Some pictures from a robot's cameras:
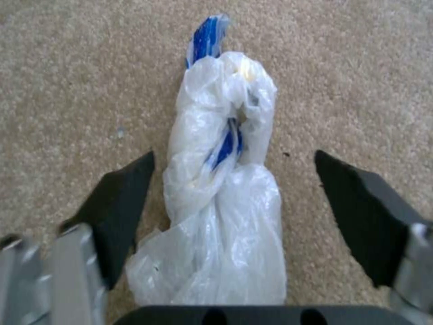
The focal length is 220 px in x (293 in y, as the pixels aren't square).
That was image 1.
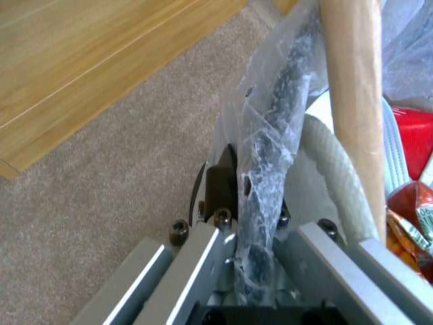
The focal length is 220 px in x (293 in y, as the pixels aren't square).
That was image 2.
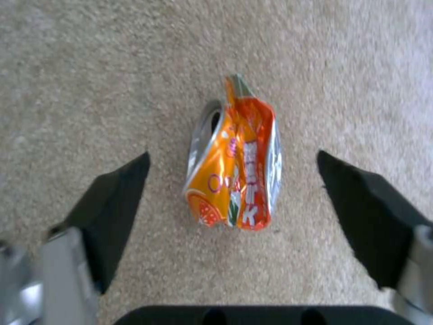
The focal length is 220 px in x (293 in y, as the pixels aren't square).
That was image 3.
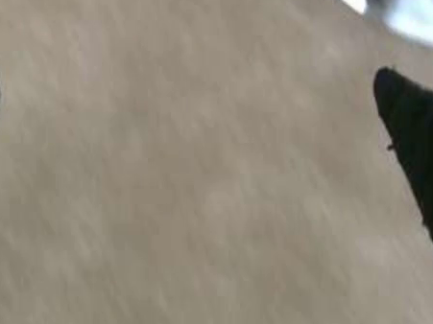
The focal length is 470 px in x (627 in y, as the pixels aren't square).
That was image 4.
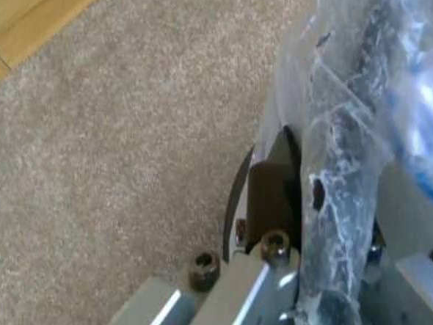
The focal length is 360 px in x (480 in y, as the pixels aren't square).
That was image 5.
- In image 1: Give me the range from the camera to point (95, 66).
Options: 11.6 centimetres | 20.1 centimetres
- 20.1 centimetres
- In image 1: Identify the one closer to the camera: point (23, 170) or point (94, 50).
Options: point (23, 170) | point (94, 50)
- point (23, 170)
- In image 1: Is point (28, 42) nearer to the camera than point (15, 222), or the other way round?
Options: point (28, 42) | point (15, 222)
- point (15, 222)
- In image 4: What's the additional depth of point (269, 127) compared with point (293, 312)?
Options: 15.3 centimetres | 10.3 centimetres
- 15.3 centimetres
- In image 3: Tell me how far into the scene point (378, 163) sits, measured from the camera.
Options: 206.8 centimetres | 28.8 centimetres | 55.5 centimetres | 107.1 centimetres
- 28.8 centimetres
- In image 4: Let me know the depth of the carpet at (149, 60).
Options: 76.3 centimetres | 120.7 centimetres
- 76.3 centimetres
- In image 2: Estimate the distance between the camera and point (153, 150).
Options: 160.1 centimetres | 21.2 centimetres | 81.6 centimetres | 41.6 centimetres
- 41.6 centimetres
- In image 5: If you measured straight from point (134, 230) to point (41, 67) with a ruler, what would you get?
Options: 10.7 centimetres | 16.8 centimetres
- 16.8 centimetres
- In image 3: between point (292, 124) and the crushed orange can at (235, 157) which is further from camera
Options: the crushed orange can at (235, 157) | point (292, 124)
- point (292, 124)
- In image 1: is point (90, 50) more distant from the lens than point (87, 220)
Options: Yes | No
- Yes
